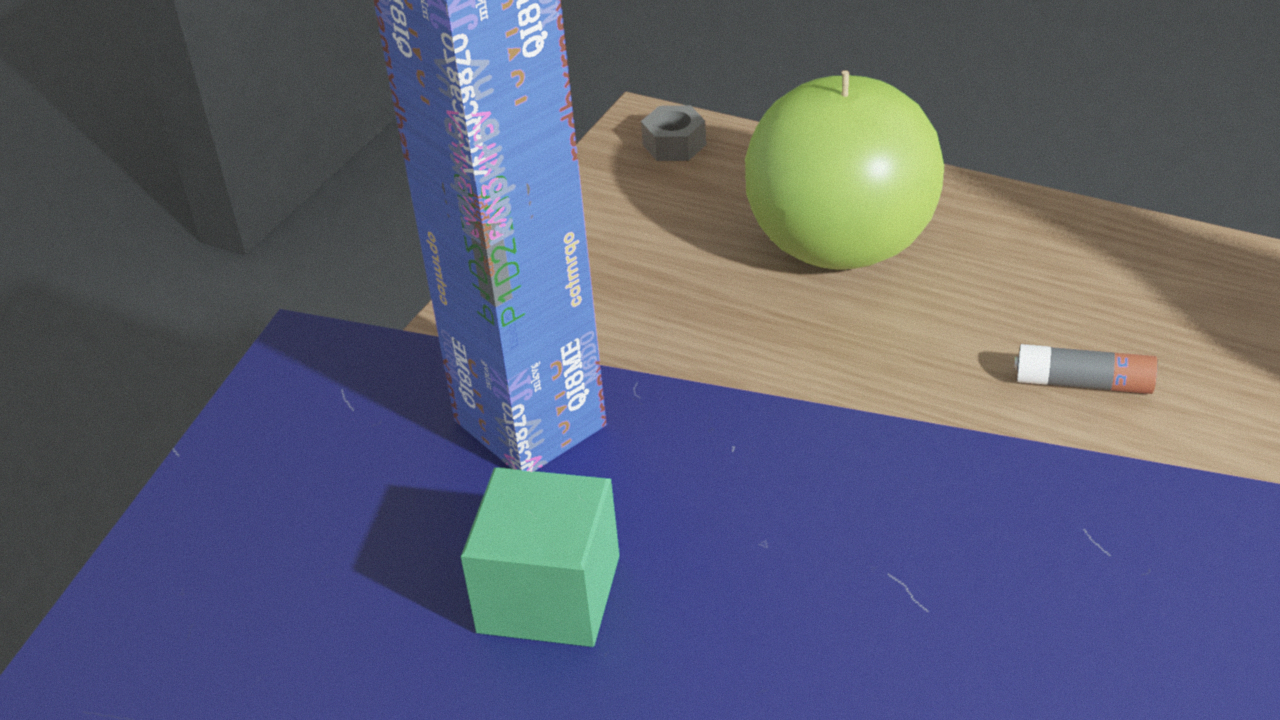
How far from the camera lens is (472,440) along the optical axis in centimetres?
61.5

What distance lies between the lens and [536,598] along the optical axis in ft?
1.723

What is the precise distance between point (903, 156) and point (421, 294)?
1230 mm

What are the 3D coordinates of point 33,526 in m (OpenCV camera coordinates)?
(-0.588, 0.161, 1.581)

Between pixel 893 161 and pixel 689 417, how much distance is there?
0.127 metres

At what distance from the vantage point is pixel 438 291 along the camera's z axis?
1.886 feet

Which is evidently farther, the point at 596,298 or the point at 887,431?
the point at 596,298

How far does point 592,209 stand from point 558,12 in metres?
0.228

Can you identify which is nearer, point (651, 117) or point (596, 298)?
point (596, 298)

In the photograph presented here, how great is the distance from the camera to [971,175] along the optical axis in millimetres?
724

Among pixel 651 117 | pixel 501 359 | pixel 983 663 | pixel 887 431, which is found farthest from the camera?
pixel 651 117

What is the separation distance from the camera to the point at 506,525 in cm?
52.6

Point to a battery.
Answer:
(1086,369)

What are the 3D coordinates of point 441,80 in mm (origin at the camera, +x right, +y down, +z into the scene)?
(-60, -85, 495)

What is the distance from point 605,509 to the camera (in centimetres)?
53.6

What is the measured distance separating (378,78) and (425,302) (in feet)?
1.229

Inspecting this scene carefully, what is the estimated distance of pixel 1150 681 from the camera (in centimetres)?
51.3

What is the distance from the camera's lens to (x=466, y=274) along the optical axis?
54.9cm
